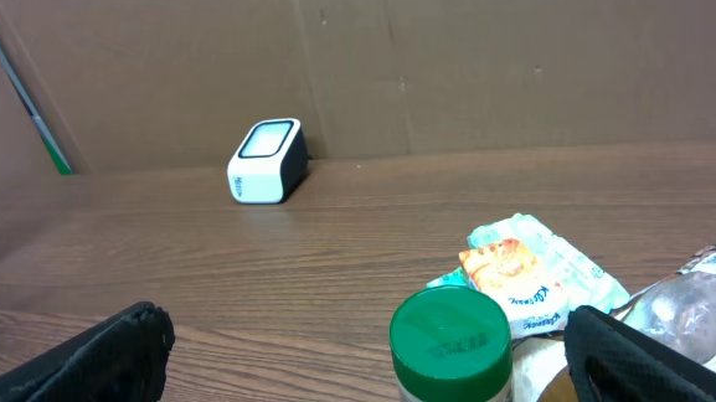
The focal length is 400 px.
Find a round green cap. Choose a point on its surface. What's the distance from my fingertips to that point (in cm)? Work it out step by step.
Where the fingertips would meet: pixel (374, 324), depth: about 9.5 cm
Round green cap: pixel (448, 325), depth: about 21.8 cm
Forward = object depth - fingertip depth = 21.8 - 9.5 = 12.3 cm
Right of the fingertips: about 4.0 cm
Down from the fingertips: about 4.6 cm
Total distance = sqrt(forward^2 + right^2 + down^2) = sqrt(12.3^2 + 4.0^2 + 4.6^2) = 13.7 cm
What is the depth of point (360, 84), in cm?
62.8
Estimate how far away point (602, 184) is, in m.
0.468
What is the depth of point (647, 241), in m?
0.367
